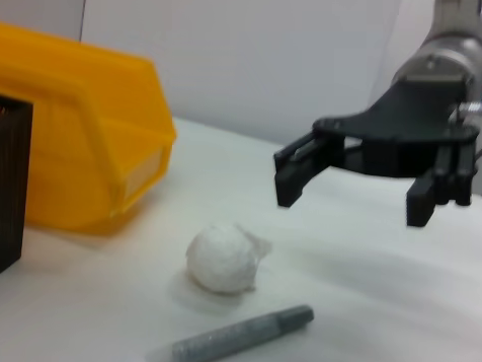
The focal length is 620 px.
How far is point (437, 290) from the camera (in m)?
0.495
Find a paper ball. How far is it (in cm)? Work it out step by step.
Location: (224, 259)
Endpoints: (192, 241), (256, 273)
Size in the image = √((256 - 192)² + (273 - 241)²) = 72 px
True size ≈ 4.9 cm
Depth = focal length × true size / size in the image = 620 × 4.9 / 72 = 42.2 cm
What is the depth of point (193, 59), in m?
0.853
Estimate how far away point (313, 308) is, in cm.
43.3
